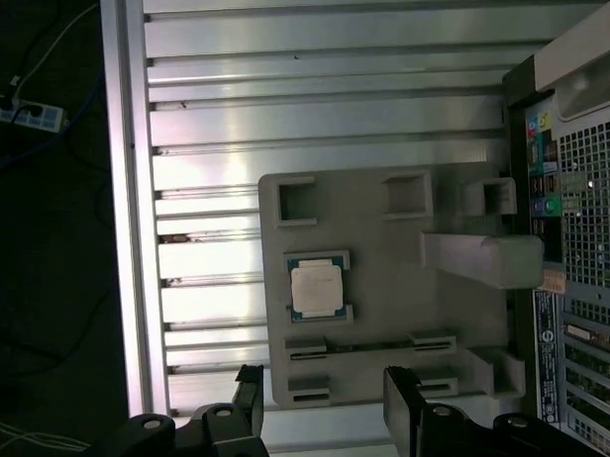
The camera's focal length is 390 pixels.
For this image, determine the depth of the cpu seen at (314, 288).
Answer:
The cpu seen at (314, 288) sits about 333 millimetres away.
For this image, determine the depth of the spot at pixel (383, 191).
Answer:
The spot at pixel (383, 191) sits about 348 millimetres away.
For this image, determine the depth of the spot at pixel (223, 195).
Answer:
The spot at pixel (223, 195) sits about 350 millimetres away.
For this image, determine the depth of the spot at pixel (514, 317).
Answer:
The spot at pixel (514, 317) sits about 351 millimetres away.
For this image, determine the depth of the spot at pixel (394, 38).
Answer:
The spot at pixel (394, 38) sits about 353 millimetres away.
